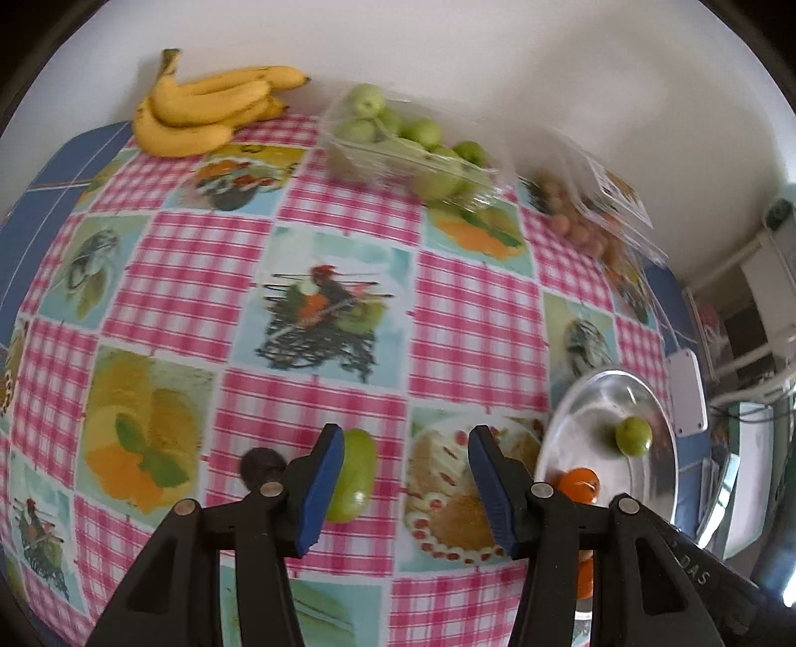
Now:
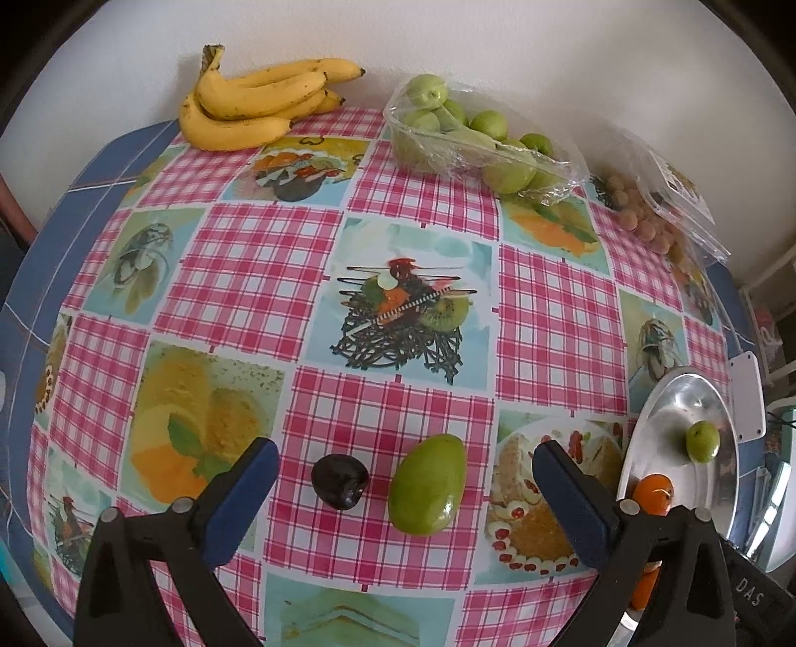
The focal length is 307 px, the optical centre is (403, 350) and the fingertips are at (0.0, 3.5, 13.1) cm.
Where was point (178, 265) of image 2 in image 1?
[124, 271]
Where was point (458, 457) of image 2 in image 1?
[369, 451]
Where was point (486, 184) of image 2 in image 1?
[413, 192]
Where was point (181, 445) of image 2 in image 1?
[128, 443]
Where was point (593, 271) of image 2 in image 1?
[515, 275]
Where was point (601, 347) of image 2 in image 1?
[521, 347]
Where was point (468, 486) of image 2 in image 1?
[383, 478]
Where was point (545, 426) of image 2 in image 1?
[460, 422]
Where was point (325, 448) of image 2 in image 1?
[251, 443]
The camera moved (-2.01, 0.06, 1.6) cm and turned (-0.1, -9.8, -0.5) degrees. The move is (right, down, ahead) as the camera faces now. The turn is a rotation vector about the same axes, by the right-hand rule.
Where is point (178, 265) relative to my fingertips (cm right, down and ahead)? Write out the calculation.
Same point in image 1: (124, 271)
Lens distortion: too large to triangulate
Depth: about 19.2 cm
Right of the camera: about -18.2 cm
Down from the camera: about -6.9 cm
From the fingertips = (right, down, depth) - fingertips = (-18.2, -6.9, 19.2) - (0.0, 3.5, 13.1) = (-18.2, -10.4, 6.1) cm
Between the fingers? no
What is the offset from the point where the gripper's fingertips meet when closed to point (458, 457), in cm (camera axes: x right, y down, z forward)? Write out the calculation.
Same point in image 1: (369, 451)
Lens distortion: too large to triangulate
Depth: about 14.5 cm
Right of the camera: about 2.7 cm
Down from the camera: about 5.3 cm
From the fingertips = (right, down, depth) - fingertips = (2.7, 5.3, 14.5) - (0.0, 3.5, 13.1) = (2.7, 1.8, 1.4) cm
Between the fingers? no
